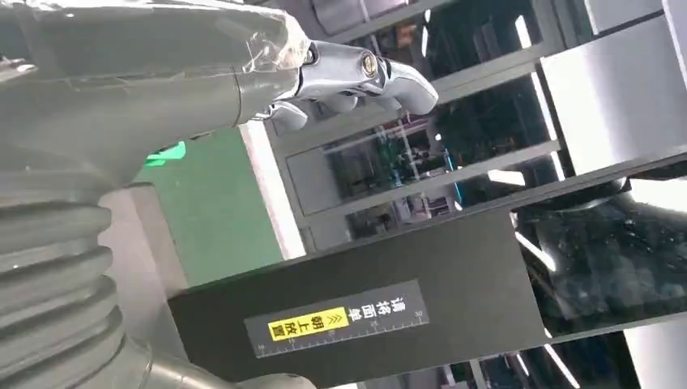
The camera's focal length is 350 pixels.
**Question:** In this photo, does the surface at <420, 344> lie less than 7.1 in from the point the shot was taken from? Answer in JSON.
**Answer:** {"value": false}

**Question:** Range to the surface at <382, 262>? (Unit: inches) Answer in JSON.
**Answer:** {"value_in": 14.1}

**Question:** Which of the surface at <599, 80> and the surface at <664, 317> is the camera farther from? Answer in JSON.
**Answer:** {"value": "surface at <599, 80>"}

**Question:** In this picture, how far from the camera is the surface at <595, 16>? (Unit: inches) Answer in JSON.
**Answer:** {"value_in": 75.2}

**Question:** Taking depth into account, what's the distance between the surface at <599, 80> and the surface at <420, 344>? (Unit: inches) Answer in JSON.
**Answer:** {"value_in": 88.0}

